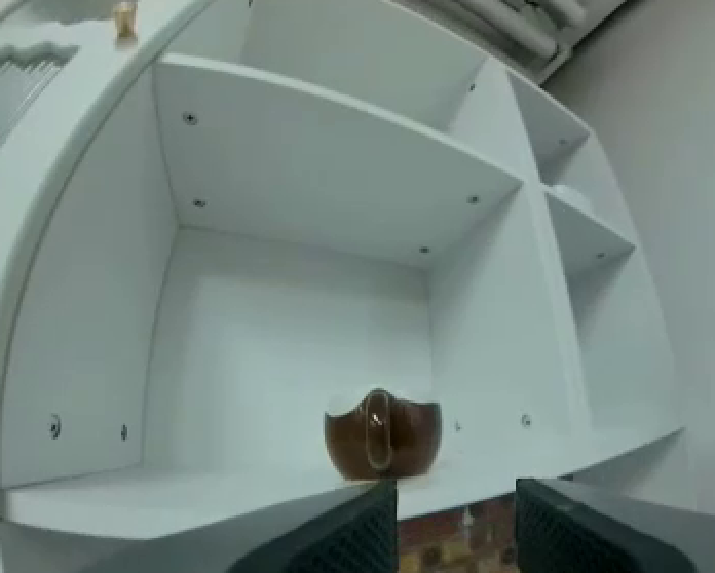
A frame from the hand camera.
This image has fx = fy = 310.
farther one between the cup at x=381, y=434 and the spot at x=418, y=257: The spot at x=418, y=257
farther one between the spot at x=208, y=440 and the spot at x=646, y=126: The spot at x=646, y=126
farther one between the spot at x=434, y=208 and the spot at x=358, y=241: The spot at x=358, y=241
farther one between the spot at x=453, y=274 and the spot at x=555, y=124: The spot at x=555, y=124
